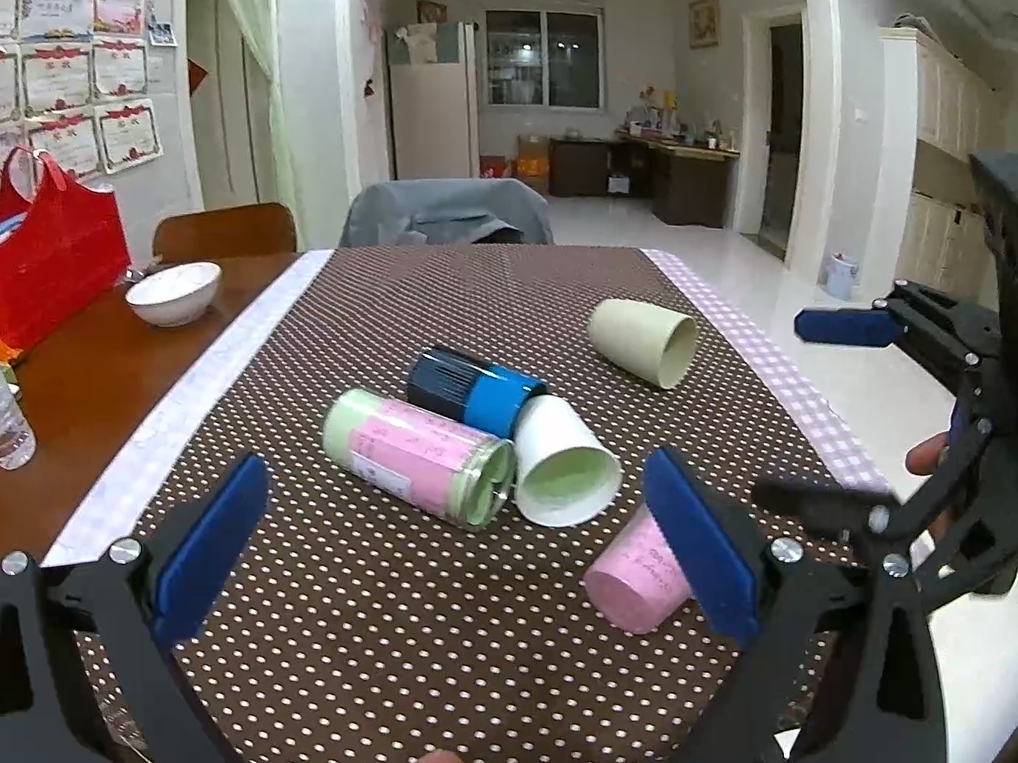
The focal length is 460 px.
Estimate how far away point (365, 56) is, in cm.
249.8
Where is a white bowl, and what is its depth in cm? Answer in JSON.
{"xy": [167, 301], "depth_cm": 56.2}
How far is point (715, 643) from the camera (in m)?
0.19
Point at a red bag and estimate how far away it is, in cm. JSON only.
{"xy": [64, 254], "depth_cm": 64.3}
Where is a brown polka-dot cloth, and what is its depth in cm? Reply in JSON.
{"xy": [369, 635], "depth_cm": 22.0}
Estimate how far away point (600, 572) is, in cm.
22.0
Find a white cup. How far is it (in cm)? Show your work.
Pixel: (567, 478)
Endpoints: (515, 499), (592, 432)
Apparent size = √((592 − 515)² + (499 − 432)²) = 102 px
Physical size ≈ 6.8 cm
Distance from the camera = focal length × physical size / apparent size = 460 × 6.8 / 102 = 30.7 cm
